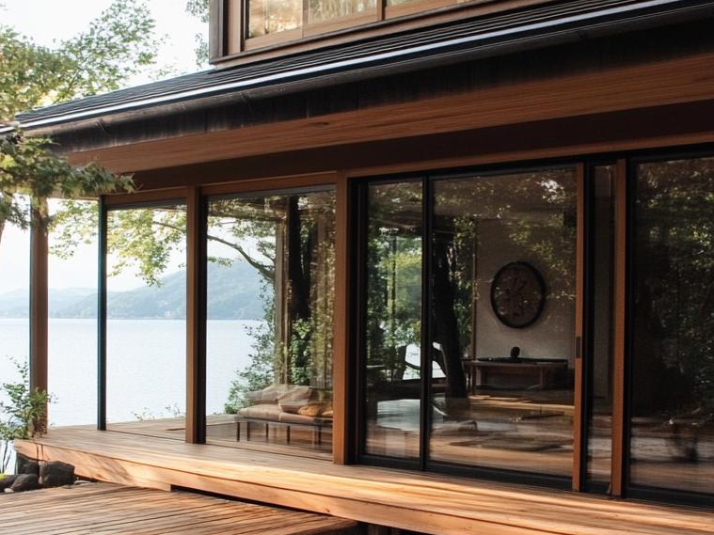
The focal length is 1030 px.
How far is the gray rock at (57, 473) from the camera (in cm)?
855.5
